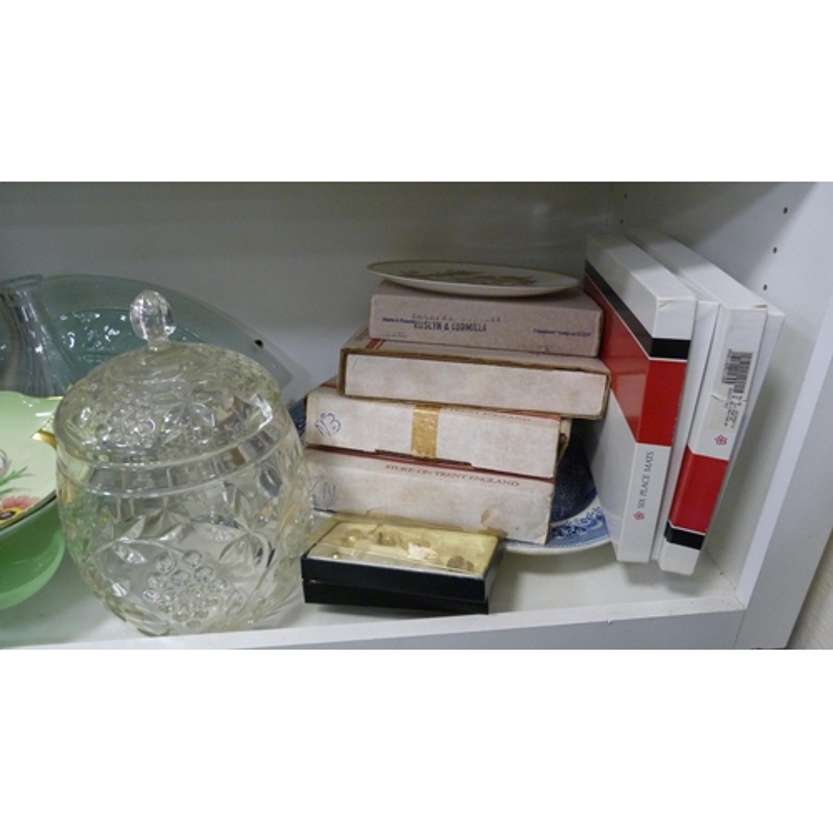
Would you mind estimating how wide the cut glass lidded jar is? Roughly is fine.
It measures about 17 cm.
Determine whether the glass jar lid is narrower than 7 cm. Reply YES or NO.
NO
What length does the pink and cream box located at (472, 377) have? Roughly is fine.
around 20 cm
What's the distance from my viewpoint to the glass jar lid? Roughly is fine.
61 cm from the camera.
